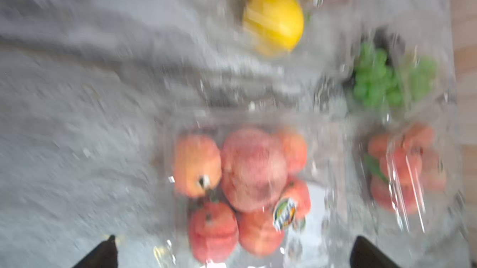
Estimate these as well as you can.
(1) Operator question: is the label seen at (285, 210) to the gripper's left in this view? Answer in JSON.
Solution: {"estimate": false}
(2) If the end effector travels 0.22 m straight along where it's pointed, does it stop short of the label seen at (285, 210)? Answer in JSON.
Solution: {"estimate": false}
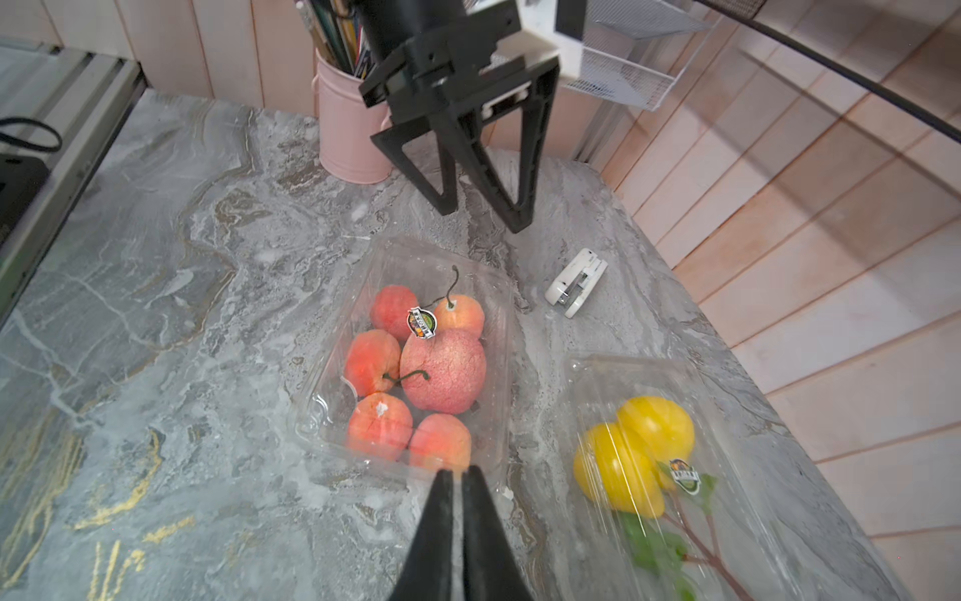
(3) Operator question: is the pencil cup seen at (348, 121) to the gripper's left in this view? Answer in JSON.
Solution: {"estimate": true}
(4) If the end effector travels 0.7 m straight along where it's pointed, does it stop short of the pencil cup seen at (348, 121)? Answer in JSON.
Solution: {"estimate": false}
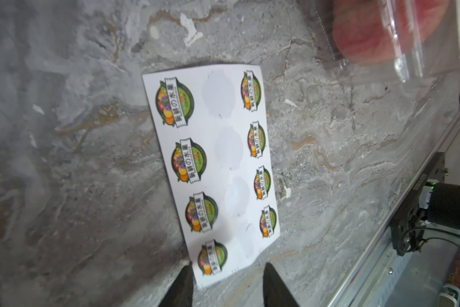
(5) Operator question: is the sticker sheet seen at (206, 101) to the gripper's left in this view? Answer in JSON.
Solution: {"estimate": true}
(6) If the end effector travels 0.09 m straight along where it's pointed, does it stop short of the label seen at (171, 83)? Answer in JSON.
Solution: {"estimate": false}
